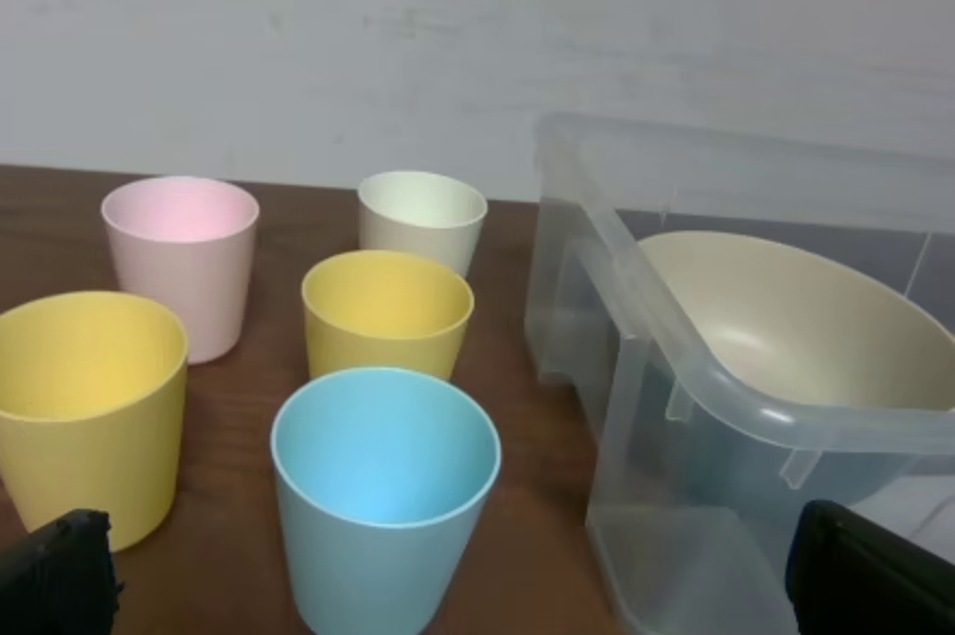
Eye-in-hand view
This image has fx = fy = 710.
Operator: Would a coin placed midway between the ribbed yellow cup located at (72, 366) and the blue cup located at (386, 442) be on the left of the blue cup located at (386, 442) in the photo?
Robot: yes
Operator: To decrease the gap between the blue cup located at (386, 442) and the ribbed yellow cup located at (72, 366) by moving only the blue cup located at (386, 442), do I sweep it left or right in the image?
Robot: left
